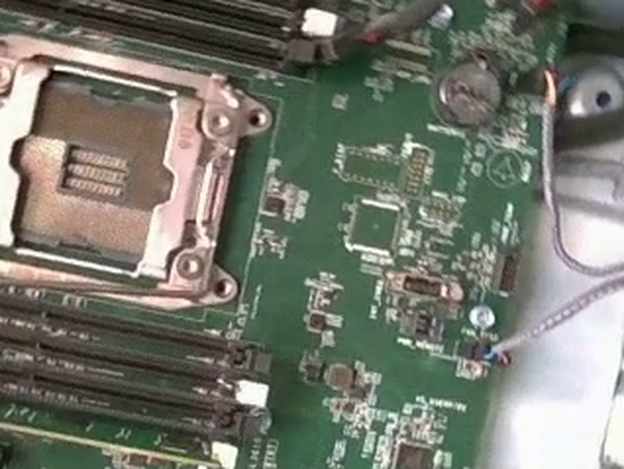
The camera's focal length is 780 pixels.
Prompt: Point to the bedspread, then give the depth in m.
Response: The camera can't see the bedspread from here.

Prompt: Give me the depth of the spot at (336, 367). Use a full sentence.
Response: The distance between the lens and the spot at (336, 367) is 0.255 m.

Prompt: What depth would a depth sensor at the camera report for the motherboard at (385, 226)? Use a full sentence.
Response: The z-distance from the camera to the motherboard at (385, 226) is 0.261 m.

